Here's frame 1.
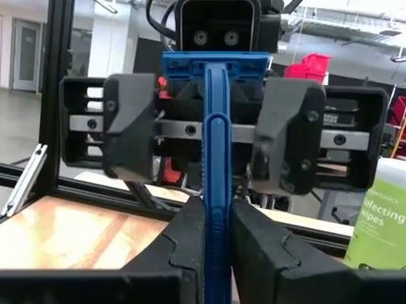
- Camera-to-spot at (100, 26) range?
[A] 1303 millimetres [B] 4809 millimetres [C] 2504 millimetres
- B
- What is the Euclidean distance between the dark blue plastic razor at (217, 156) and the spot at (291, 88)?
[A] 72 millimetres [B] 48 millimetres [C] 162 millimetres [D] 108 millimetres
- A
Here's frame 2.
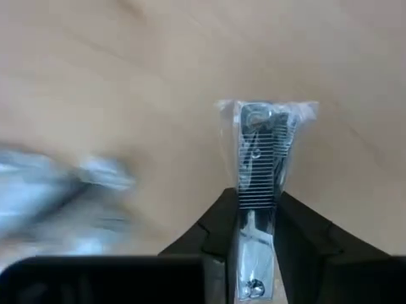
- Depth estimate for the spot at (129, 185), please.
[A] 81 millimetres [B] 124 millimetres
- B
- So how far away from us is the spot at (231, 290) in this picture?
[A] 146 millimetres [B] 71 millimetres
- B
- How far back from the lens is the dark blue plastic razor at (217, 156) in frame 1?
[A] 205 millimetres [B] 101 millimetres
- B
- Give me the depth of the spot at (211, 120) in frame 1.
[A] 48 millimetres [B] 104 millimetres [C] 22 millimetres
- B
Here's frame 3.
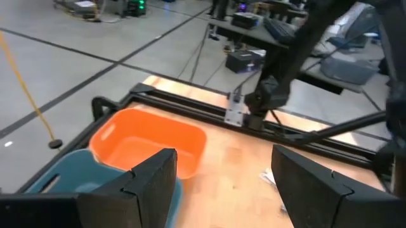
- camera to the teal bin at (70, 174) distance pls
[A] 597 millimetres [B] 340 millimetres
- B
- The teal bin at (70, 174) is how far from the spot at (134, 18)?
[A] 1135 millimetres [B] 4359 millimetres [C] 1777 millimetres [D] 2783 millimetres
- B
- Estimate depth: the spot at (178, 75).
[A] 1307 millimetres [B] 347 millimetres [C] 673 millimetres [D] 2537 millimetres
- D
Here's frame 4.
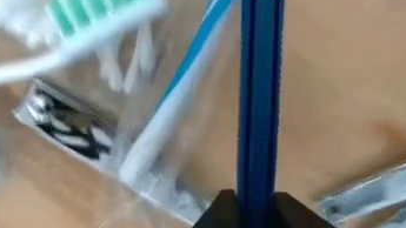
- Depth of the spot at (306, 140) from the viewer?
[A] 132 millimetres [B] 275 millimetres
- A
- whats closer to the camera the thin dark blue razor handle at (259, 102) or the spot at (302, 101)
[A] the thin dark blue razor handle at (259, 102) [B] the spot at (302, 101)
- A
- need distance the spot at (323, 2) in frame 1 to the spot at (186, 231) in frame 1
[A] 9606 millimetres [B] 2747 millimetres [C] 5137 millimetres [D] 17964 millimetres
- C
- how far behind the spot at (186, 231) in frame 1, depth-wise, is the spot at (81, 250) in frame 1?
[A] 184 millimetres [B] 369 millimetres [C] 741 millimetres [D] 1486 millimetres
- B
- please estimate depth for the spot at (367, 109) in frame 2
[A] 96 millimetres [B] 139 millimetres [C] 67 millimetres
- A
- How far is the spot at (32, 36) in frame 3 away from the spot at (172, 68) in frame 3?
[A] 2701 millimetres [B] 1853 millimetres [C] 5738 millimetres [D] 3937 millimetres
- B
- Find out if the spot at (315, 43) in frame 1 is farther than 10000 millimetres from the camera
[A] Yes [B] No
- B
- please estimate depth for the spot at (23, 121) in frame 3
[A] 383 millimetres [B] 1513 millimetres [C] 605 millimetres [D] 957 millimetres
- B
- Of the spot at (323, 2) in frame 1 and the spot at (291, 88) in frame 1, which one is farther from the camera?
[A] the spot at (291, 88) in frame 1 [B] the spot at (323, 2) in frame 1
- B
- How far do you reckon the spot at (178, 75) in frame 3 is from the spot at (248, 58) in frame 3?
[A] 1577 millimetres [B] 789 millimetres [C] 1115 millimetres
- C
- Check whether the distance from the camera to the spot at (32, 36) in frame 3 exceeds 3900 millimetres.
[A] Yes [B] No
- B
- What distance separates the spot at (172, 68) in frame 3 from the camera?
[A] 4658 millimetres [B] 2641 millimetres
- B
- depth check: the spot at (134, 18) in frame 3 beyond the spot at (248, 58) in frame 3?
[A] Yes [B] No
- A
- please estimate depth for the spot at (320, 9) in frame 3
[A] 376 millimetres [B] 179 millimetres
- A
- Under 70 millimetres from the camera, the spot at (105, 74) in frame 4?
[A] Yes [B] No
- B
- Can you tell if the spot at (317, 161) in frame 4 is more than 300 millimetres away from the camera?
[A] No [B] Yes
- A
